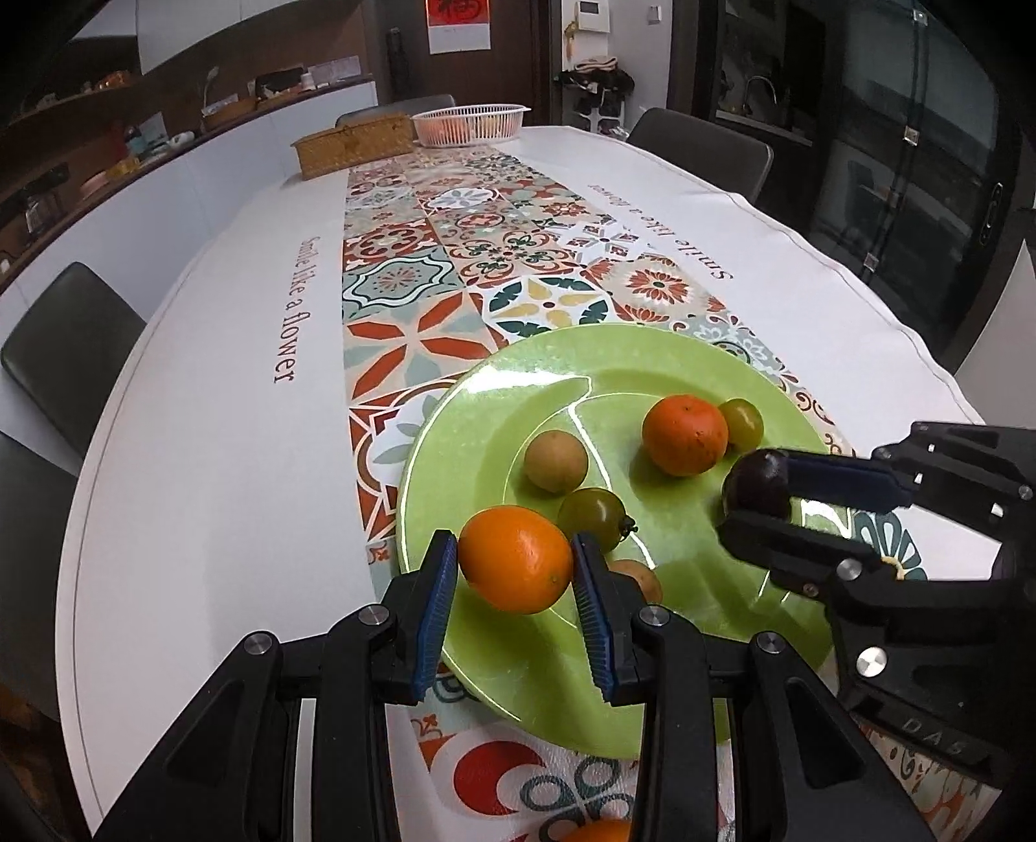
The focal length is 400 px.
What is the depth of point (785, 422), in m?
0.183
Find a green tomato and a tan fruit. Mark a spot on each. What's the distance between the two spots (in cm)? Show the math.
Green tomato: at (593, 511), depth ≈ 14.7 cm
Tan fruit: at (556, 462), depth ≈ 16.3 cm
Difference in the image plane ≈ 2.2 cm
Depth difference = 16.3 − 14.7 = 1.6 cm
Straight-line distance = √(difference in the image plane² + depth difference²) = √(2.2² + 1.6²) = 2.7 cm
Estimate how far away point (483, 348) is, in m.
0.247
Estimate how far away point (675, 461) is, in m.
0.165
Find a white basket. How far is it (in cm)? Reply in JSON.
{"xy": [472, 123], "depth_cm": 64.3}
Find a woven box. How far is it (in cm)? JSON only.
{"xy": [353, 149], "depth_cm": 62.0}
